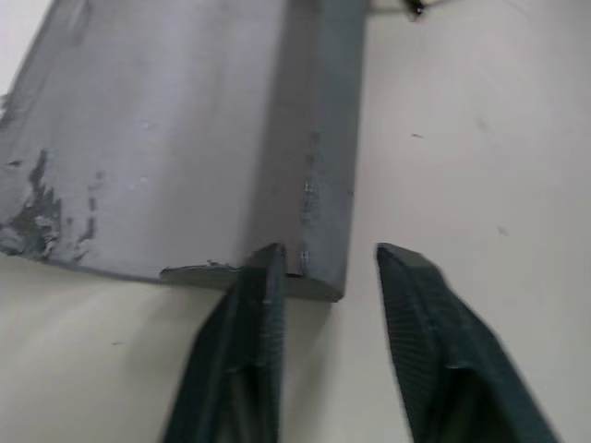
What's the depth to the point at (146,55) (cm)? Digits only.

15

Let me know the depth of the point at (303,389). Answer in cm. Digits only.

10

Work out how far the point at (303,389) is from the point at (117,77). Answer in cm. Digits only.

14

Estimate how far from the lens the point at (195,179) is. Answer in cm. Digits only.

13

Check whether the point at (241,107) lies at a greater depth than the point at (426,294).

yes

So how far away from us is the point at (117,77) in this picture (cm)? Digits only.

15

